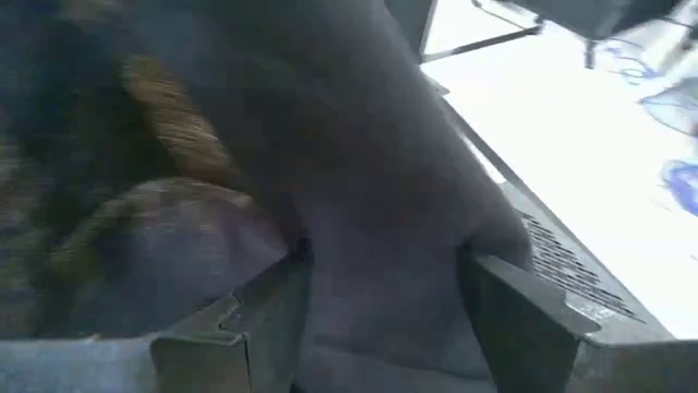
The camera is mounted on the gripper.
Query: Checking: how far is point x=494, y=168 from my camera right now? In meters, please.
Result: 1.57 m
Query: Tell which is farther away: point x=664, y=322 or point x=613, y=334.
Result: point x=664, y=322
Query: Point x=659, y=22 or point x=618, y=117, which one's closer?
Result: point x=618, y=117
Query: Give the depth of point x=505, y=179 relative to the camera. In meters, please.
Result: 1.54 m
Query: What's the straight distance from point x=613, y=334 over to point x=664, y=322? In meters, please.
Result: 1.60 m
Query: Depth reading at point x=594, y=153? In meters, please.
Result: 1.66 m
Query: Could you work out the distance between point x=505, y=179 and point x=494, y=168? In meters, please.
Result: 0.07 m
